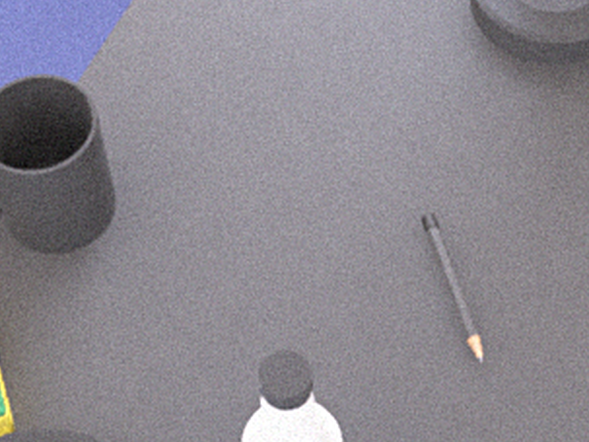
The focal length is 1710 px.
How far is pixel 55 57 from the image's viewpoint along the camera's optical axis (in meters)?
2.297

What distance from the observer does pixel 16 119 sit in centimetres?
127.0

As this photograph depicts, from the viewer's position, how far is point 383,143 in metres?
1.329

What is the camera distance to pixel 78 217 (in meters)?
1.255

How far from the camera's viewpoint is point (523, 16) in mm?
1345

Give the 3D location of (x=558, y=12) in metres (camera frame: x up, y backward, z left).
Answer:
(0.163, -1.346, -0.206)

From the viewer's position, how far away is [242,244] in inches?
50.62

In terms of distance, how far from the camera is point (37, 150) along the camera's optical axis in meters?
1.314

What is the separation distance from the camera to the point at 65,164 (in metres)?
1.198

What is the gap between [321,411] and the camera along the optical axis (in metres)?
1.030
